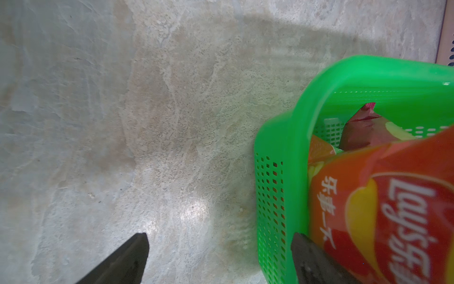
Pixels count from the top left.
**How far to the left or right of where the gripper is pointing is the green basket seen at <405, 99>?
(a) left: 215 millimeters (b) right: 215 millimeters**
b

**Does the TCP fall short of the green basket seen at <405, 99> after 68 millimeters along its heading?
(a) No (b) Yes**
b

**As viewed from the wrist camera, by how much is the green basket seen at <405, 99> above or below the gripper's line?
(a) down: 52 millimeters (b) up: 52 millimeters**
b

